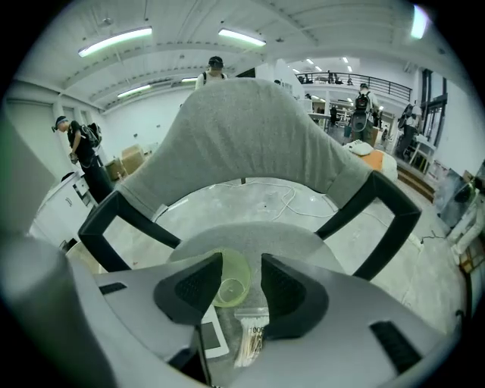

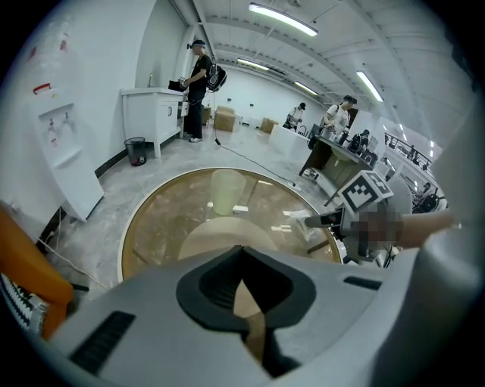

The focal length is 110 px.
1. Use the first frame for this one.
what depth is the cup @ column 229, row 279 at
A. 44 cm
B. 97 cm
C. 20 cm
C
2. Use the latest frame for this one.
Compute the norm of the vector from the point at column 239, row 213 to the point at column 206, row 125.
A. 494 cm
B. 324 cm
B
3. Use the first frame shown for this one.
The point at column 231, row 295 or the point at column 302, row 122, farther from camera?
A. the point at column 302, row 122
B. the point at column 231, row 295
A
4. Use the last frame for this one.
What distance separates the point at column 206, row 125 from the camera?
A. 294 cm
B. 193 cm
A
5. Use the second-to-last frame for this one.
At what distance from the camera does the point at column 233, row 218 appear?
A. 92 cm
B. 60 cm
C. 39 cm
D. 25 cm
A
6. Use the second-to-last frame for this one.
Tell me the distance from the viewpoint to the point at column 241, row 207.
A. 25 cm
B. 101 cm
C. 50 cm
B
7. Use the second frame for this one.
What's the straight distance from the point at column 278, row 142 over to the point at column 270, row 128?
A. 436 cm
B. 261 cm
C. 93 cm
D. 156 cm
B
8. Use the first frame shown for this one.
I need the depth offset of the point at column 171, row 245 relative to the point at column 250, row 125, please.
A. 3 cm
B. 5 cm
B
